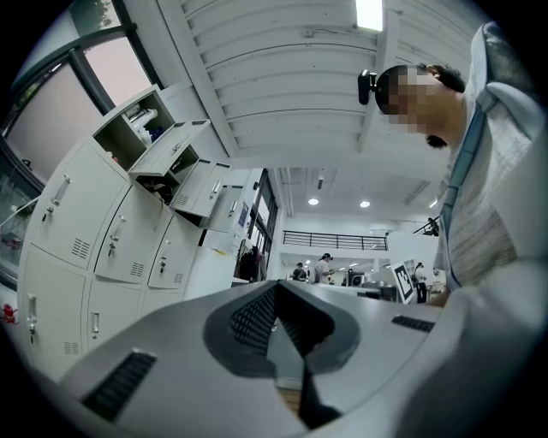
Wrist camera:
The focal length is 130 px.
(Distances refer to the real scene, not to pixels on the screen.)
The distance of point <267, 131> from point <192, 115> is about 38.8 inches.
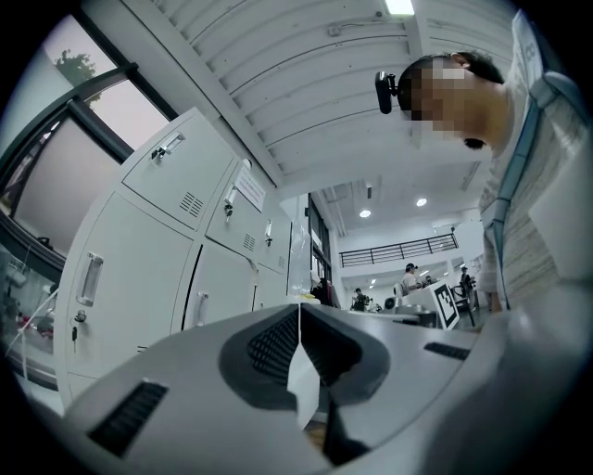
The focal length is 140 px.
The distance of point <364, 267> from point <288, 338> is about 257.9 inches.
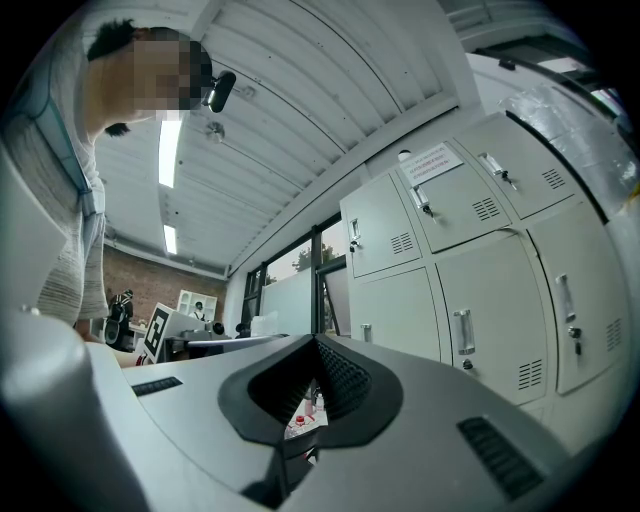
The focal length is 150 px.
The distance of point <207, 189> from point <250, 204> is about 26.8 inches.
